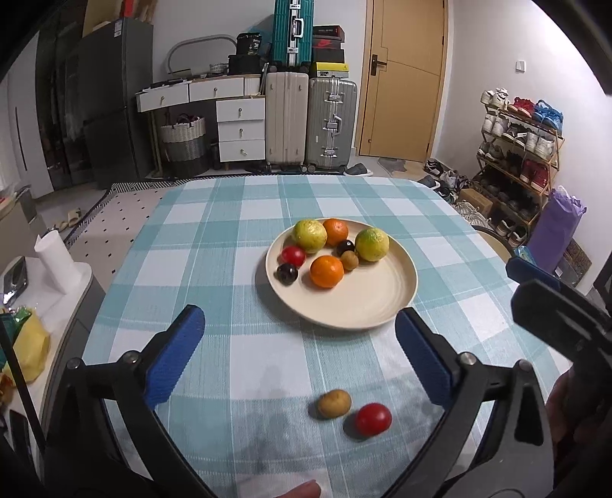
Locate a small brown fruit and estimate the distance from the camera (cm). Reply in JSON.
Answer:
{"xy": [350, 260], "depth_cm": 30.3}

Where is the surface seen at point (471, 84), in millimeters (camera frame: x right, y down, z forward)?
(1673, -1515, 1438)

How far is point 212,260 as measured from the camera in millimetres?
323

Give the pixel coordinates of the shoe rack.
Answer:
(520, 153)

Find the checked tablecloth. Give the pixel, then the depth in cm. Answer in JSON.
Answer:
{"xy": [236, 238], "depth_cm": 36.6}

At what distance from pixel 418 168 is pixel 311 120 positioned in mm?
1293

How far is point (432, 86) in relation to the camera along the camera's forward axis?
1.80m

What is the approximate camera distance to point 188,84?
123.3 centimetres

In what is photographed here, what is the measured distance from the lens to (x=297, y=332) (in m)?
0.24

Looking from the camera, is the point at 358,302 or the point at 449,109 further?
the point at 449,109

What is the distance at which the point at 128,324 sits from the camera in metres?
0.22

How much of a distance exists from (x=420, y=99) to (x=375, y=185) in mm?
2167

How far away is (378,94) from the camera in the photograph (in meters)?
1.87

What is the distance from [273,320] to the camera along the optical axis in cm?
25.3

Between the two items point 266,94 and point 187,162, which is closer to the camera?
point 266,94

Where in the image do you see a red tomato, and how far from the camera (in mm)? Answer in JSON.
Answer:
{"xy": [293, 256], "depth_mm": 300}

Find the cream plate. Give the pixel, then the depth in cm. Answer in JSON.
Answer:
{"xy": [367, 303], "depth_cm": 27.3}

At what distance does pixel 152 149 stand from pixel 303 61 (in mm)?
1413

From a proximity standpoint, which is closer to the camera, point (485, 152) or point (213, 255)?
point (213, 255)

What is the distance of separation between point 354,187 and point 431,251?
252mm

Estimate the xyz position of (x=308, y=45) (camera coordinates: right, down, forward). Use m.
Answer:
(0.062, -1.374, 1.242)

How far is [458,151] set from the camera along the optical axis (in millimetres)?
1895
